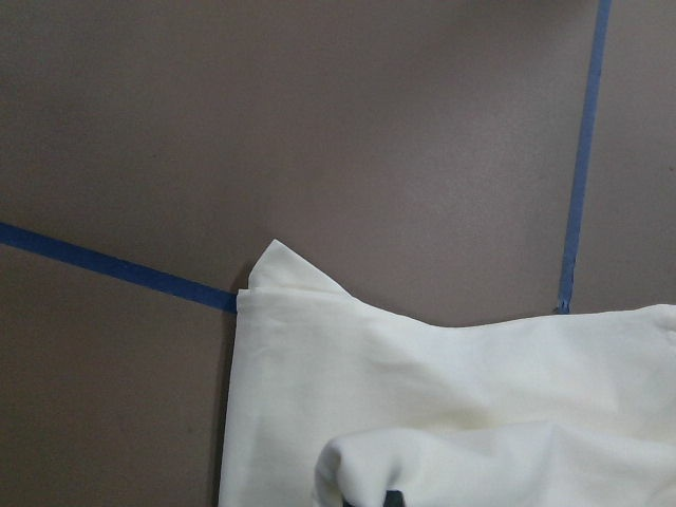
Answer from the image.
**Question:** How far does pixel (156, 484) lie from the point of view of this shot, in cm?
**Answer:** 24.0

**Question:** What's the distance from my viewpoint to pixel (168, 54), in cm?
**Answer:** 28.6

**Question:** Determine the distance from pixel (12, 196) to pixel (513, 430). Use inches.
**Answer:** 11.2

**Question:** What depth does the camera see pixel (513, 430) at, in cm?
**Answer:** 25.6

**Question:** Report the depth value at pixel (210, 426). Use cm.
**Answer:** 25.1

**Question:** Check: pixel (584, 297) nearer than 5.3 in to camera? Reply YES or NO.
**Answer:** NO.

